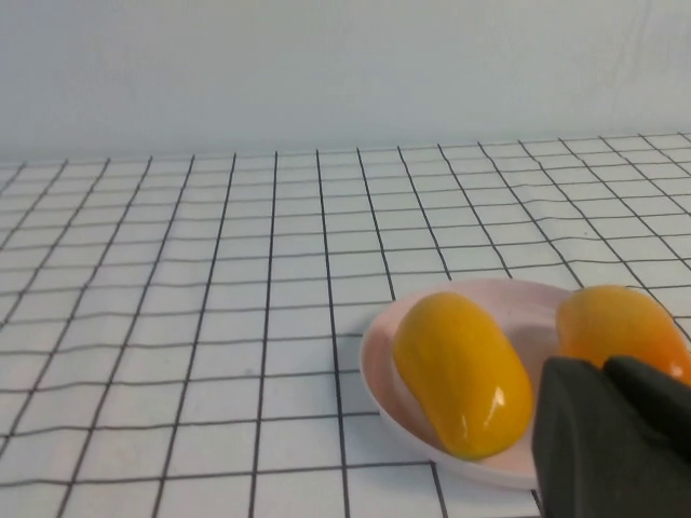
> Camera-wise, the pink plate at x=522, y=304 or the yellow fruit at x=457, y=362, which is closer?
The yellow fruit, by the look of it.
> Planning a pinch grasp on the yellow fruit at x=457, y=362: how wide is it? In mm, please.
Close to 59 millimetres.
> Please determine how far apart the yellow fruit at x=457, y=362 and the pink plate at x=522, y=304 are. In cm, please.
Roughly 14.2 centimetres in a straight line.
